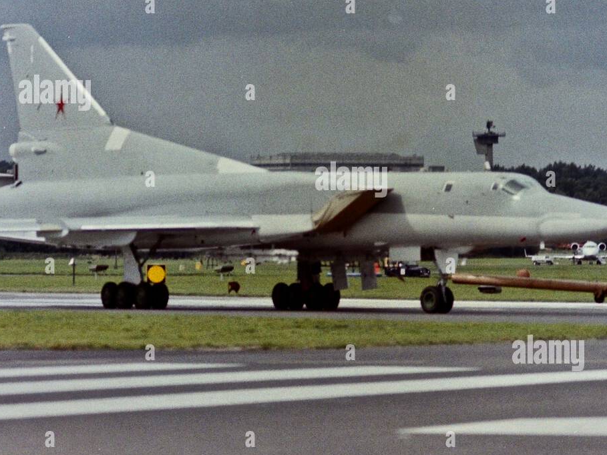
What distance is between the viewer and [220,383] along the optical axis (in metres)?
14.0

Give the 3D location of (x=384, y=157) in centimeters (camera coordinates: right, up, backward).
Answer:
(201, 174, -3161)

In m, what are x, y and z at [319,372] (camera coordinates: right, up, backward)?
(0.19, -1.71, -15.12)

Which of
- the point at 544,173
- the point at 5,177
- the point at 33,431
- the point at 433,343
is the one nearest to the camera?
the point at 33,431

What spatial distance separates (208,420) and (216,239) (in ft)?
68.0

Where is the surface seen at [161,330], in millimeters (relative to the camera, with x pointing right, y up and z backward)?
(-2425, -1760, -22005)

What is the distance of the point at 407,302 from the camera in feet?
112

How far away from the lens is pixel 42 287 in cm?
4376

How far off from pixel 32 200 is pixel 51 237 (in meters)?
1.95

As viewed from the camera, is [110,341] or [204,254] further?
[204,254]

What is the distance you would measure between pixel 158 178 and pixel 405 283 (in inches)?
703

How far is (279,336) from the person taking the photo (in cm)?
2030

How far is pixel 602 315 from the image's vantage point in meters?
27.6

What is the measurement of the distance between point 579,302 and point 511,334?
46.5 feet

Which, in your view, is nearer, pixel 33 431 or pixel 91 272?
pixel 33 431

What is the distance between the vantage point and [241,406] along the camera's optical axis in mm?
12029

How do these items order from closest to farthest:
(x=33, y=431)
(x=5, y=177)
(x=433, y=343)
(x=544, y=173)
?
(x=33, y=431) → (x=433, y=343) → (x=5, y=177) → (x=544, y=173)

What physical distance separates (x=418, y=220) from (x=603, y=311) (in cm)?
473

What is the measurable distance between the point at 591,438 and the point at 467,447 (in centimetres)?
110

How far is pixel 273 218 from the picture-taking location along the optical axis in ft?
101

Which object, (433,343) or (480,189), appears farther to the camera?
(480,189)

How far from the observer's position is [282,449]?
971 centimetres

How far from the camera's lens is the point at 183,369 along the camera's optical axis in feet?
51.1
